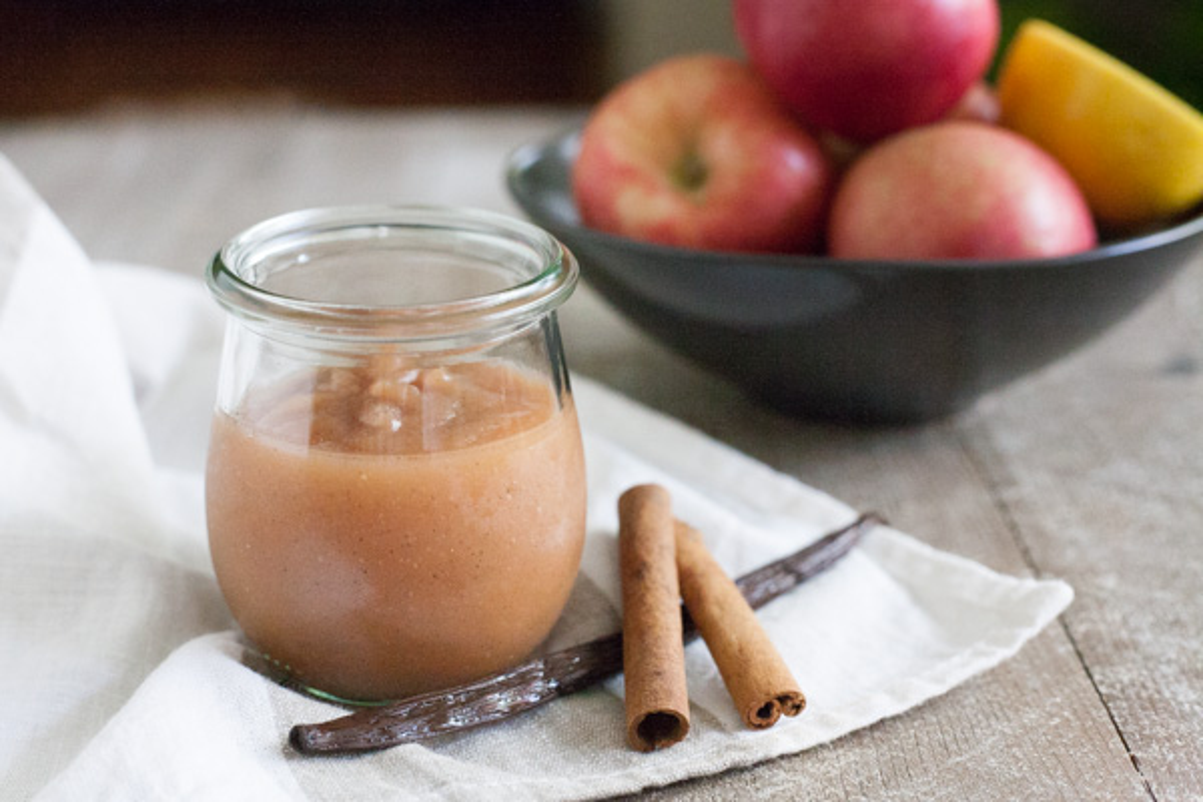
Q: How much distance separates the camera from the jar rim?
A: about 35.8 centimetres
Q: Please report the distance between the lens and the clear glass jar @ column 395, row 444.
A: about 36.6 centimetres
Q: Quick one: depth of the spot at column 1139, row 349?
A: about 59.4 centimetres
